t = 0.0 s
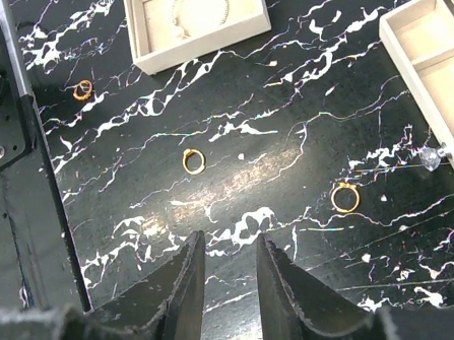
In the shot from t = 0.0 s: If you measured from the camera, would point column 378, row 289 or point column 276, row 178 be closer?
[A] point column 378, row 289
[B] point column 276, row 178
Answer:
A
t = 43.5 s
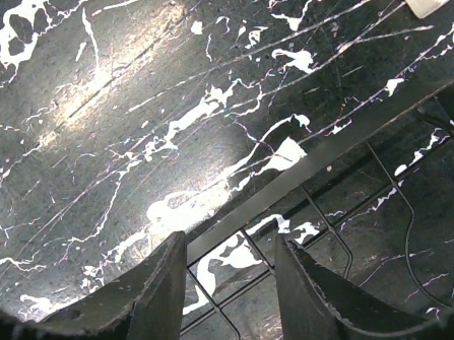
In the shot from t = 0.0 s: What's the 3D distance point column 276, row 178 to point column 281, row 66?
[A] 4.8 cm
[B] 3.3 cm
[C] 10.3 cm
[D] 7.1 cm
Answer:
C
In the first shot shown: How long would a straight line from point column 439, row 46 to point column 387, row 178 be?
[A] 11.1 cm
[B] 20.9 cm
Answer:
A
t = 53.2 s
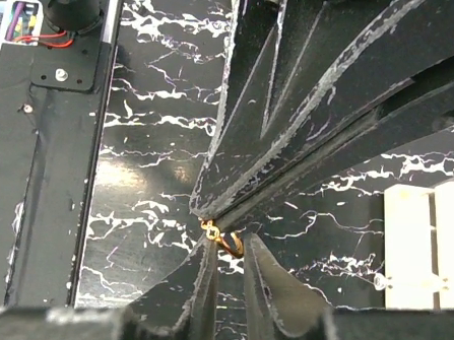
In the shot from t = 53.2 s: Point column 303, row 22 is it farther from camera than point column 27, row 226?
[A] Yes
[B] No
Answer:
B
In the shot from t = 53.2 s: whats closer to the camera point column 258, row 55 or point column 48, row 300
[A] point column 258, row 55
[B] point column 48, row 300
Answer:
A
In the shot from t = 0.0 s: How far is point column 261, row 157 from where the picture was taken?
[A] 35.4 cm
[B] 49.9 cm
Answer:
A
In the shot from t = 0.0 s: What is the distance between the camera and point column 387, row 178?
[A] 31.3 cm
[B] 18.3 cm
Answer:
A
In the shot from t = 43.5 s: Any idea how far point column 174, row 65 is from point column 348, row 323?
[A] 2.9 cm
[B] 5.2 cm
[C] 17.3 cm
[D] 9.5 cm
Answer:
C
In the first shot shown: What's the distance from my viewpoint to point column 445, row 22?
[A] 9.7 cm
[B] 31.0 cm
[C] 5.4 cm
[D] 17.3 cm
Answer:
B
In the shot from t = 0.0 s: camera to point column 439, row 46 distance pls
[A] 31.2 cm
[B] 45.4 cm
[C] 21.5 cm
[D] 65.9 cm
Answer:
A
